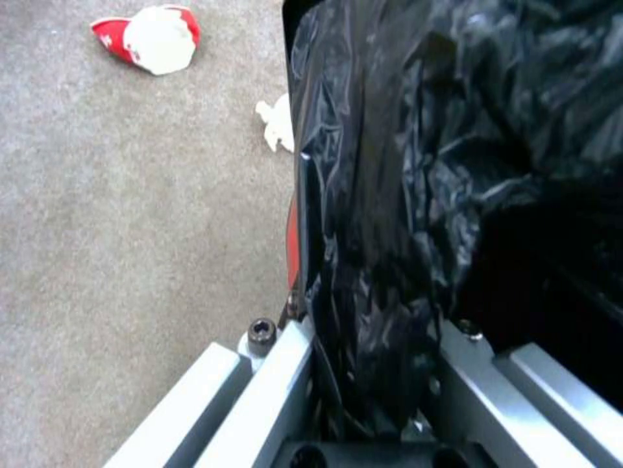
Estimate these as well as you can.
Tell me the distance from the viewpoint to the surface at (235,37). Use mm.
about 618 mm
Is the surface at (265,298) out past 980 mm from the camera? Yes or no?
no
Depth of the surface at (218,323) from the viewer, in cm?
about 38.8 cm
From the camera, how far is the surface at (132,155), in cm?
about 45.2 cm
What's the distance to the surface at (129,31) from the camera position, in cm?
about 48.6 cm
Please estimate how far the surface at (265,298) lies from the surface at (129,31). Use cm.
about 38.1 cm
